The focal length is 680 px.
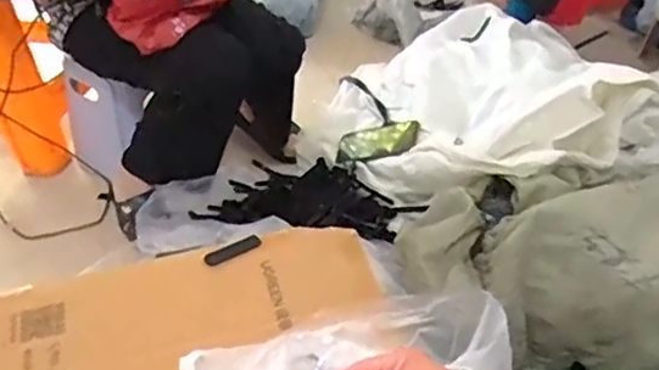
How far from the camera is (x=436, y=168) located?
1076mm

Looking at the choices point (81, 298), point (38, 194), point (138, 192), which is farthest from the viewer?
point (38, 194)

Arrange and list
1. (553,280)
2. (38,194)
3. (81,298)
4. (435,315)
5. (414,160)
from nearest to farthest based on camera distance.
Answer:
(435,315), (81,298), (553,280), (414,160), (38,194)

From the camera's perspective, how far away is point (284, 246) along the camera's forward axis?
72.4cm

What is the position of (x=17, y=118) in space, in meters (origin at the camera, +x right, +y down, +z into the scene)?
(-0.589, -0.125, 1.317)

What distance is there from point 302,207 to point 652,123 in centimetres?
58.6

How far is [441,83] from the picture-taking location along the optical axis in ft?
4.30

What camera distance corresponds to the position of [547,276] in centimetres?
83.3

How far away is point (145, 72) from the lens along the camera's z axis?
46.42 inches

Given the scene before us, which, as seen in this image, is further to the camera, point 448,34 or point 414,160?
point 448,34

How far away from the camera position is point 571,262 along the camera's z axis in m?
0.82

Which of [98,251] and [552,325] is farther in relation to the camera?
[98,251]

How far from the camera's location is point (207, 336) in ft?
2.08

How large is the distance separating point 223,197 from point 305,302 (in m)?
0.57

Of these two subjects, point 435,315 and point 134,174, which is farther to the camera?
point 134,174

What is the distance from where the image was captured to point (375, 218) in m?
1.12

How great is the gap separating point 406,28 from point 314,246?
1.05 meters

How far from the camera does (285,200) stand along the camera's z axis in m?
1.18

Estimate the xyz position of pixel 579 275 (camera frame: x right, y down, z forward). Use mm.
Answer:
(306, 111, 813)

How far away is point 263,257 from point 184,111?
1.860 feet

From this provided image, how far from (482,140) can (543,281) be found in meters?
0.38

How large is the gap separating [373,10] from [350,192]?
2.416 feet

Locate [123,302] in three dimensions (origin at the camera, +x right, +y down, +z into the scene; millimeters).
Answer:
(-198, 114, 660)
